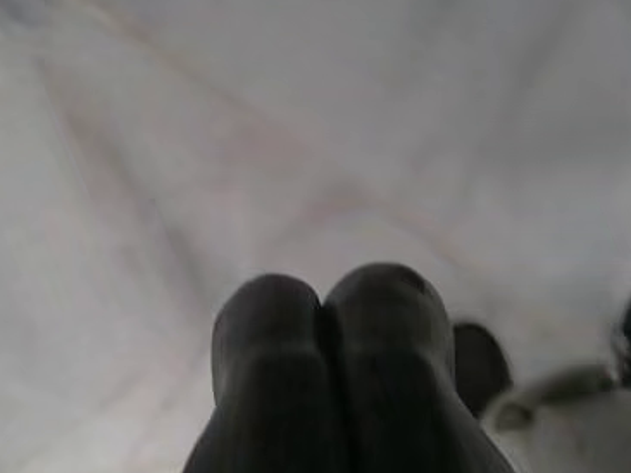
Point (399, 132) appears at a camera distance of 62 centimetres.
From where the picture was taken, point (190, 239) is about 62 centimetres away.
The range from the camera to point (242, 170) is 62 centimetres.
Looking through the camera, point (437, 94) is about 62 centimetres away.
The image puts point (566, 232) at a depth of 62 centimetres.
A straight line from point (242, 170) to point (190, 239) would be 8 centimetres long.
